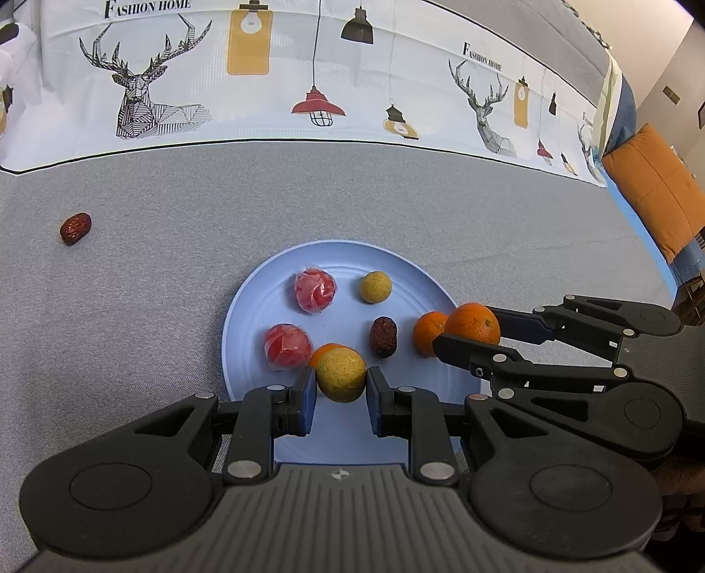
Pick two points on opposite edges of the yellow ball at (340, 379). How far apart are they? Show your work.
True span ≈ 2.6 cm
Edges: (340, 347), (340, 402)
Span in the image = 402 - 347 = 55 px
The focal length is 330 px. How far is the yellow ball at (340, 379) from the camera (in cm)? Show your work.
Distance = focal length · true span / span in the image = 330 · 2.6 / 55 = 15.6 cm
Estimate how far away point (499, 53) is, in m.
0.50
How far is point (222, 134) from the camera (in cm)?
34.2
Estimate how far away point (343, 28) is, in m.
0.38
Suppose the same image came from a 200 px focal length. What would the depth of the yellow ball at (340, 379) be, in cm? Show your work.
Distance = focal length · true span / span in the image = 200 · 2.6 / 55 = 9.5 cm
